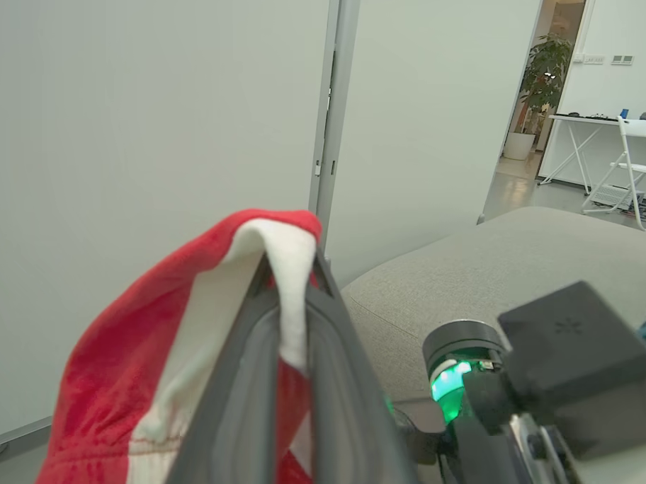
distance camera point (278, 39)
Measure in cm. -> 59.8 cm.
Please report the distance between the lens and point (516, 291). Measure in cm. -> 60.0 cm.
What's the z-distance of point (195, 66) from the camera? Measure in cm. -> 51.4 cm.
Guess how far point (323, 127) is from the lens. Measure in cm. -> 77.8 cm.
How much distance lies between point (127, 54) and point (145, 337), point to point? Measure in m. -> 0.494 m.
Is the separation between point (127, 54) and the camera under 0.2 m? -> No.
